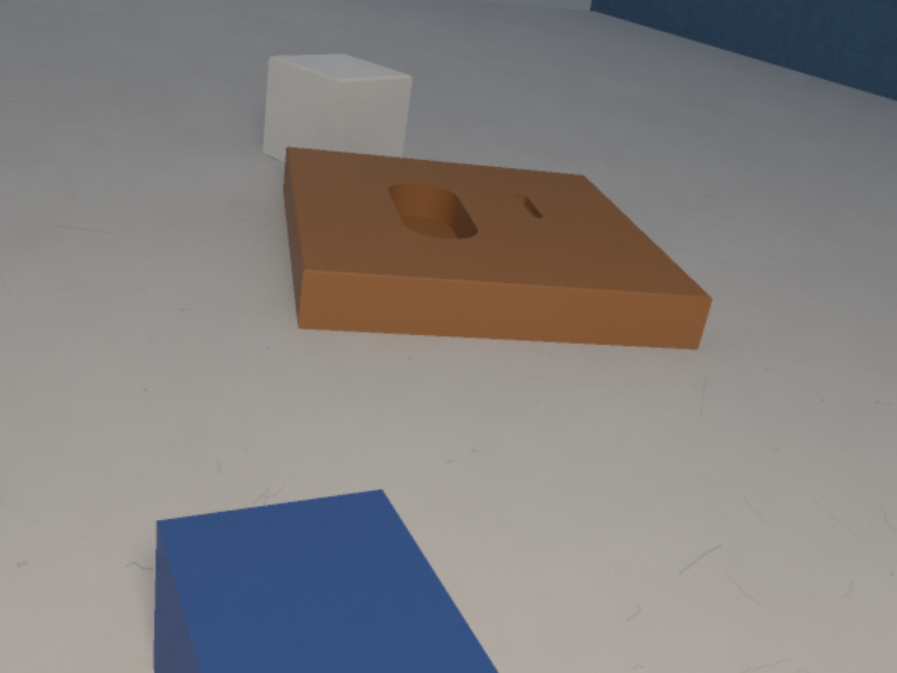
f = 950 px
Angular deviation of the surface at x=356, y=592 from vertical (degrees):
90°
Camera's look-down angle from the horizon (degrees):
25°
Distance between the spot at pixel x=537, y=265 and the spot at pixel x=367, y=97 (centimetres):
14cm
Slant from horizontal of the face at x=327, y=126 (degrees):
89°
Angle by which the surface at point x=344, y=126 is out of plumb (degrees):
0°
